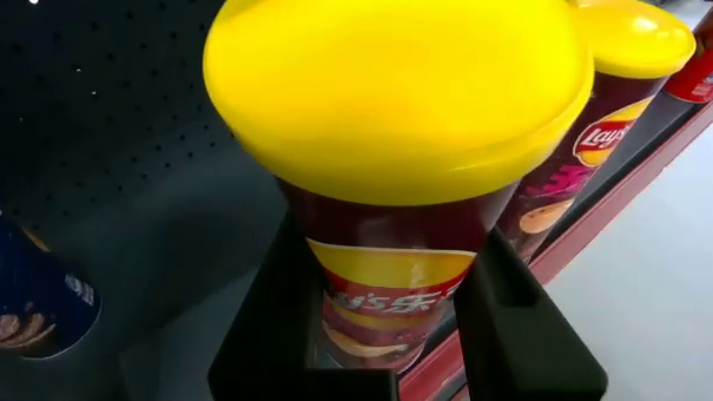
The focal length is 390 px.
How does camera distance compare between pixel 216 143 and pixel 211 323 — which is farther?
pixel 216 143

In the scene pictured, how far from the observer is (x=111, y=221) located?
370mm

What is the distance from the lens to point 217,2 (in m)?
0.335

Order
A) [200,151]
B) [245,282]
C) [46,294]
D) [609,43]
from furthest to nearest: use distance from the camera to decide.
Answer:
[200,151] → [245,282] → [46,294] → [609,43]

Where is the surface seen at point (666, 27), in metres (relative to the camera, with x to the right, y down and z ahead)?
(0.145, -0.081, 0.180)

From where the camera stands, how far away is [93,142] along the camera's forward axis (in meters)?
0.340

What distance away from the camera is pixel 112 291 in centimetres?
32.1

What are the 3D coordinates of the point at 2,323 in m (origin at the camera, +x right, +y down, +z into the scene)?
(-0.221, 0.077, 0.236)

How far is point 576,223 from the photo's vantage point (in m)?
0.363

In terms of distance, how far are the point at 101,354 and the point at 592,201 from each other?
455mm

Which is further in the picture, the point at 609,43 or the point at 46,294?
the point at 46,294

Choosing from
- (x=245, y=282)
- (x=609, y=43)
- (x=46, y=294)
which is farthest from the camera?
(x=245, y=282)

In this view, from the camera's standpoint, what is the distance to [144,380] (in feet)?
0.912

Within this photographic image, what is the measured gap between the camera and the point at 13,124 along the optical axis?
0.970 ft

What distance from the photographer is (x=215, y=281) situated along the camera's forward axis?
33.0 cm

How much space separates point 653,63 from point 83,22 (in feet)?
1.198

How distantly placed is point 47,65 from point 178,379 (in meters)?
0.256

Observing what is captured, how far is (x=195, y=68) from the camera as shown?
35.8 centimetres

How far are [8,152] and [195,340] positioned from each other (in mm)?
213

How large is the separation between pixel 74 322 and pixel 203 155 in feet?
0.649

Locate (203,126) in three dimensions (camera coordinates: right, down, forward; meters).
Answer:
(-0.159, -0.076, 0.398)

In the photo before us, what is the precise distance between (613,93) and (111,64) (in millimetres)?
357

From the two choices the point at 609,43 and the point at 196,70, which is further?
the point at 196,70
